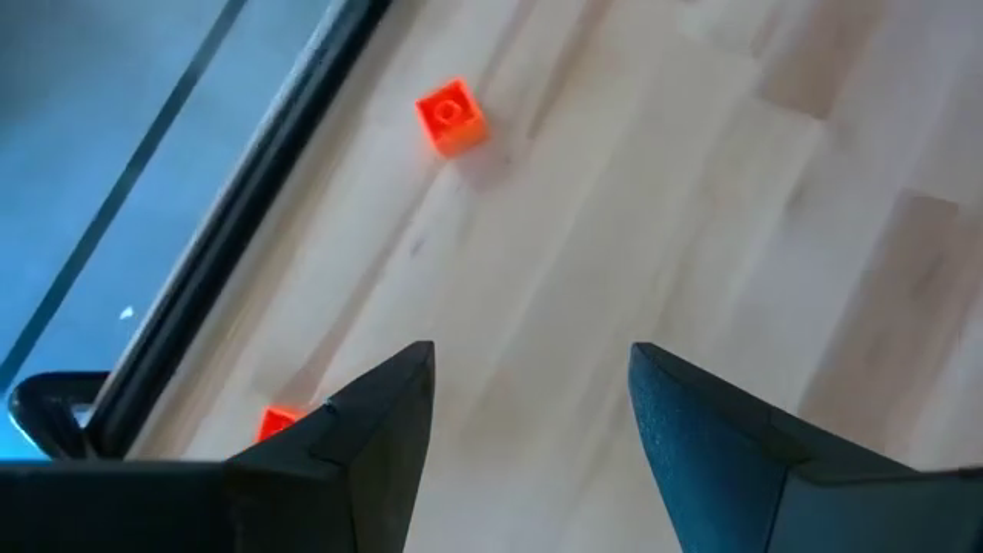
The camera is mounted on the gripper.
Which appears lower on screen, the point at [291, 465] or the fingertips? In the image, the point at [291, 465] appears lower than the fingertips.
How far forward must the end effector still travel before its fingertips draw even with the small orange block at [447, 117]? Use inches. Estimated 7.8 in.
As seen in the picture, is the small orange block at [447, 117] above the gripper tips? Yes.
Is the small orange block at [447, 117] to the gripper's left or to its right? I'd say left.
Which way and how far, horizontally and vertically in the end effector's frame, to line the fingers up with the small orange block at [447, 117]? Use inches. Go 1.5 in to the left and 1.8 in up.
